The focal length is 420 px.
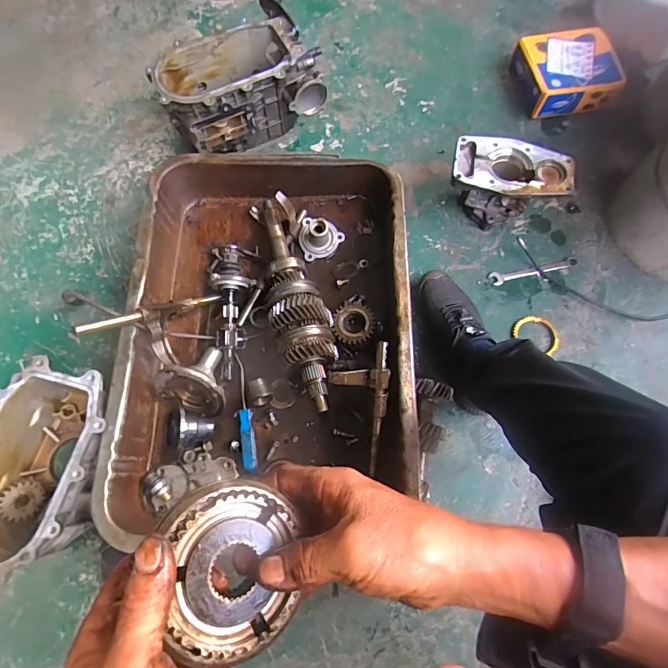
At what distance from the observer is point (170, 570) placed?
21.0cm

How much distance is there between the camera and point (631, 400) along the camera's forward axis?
33.0 centimetres

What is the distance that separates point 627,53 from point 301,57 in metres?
0.663

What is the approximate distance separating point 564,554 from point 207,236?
2.433 feet

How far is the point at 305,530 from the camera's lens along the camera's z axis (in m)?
0.261

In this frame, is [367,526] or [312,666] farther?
[312,666]

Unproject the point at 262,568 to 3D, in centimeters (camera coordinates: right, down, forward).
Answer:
(-4.0, 13.1, 23.6)

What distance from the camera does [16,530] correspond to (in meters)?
0.604

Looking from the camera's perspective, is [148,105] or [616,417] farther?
[148,105]

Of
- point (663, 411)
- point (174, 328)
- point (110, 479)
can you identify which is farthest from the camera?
point (174, 328)

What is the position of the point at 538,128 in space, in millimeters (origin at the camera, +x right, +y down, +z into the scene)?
(417, -419, 864)

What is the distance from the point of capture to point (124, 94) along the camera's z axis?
912 mm

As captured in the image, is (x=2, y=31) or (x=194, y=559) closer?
(x=194, y=559)

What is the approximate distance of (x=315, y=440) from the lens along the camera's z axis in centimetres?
68.1

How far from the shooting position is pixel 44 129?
2.886 ft

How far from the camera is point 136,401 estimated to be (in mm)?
641

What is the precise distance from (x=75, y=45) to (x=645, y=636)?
52.05 inches

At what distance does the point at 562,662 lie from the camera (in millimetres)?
240

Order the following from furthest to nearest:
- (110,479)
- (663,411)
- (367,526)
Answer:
(110,479)
(663,411)
(367,526)

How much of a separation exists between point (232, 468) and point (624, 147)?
89.6 centimetres

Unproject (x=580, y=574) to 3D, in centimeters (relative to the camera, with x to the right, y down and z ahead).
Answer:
(12.9, 12.6, 22.2)

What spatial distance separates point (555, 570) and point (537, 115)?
903mm

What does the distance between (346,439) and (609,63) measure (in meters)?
0.868
